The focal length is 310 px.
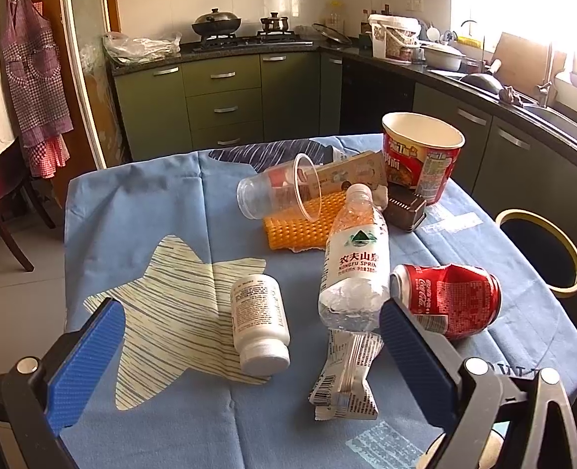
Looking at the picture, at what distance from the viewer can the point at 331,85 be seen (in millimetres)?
1682

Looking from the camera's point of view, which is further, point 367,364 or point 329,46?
point 329,46

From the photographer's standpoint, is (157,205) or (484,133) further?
(484,133)

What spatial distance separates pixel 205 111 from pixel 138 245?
1.56 m

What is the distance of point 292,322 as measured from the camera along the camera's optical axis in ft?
0.94

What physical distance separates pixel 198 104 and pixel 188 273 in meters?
1.60

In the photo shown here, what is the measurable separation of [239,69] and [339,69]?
0.58m

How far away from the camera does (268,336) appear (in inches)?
9.06

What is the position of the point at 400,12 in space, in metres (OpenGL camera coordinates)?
(0.781, 1.408, -1.519)

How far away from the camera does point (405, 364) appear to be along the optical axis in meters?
0.09

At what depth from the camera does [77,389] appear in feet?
0.21

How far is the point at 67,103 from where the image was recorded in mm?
910

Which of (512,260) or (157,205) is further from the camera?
(157,205)

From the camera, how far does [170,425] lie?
0.20 metres

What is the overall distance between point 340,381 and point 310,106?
1.94 meters

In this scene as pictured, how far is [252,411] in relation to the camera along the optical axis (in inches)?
8.57

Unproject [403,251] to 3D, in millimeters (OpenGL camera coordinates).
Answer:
(143, -22, -363)

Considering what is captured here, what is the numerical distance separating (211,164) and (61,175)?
1.11 metres

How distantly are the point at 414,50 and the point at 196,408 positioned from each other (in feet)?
4.99

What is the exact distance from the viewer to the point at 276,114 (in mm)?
1858

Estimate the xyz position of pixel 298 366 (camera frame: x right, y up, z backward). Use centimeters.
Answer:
(1.1, -11.5, -25.2)

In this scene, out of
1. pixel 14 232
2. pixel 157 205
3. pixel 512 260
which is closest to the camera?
pixel 512 260

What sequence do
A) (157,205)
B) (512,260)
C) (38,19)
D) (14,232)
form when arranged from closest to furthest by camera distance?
(512,260), (157,205), (38,19), (14,232)
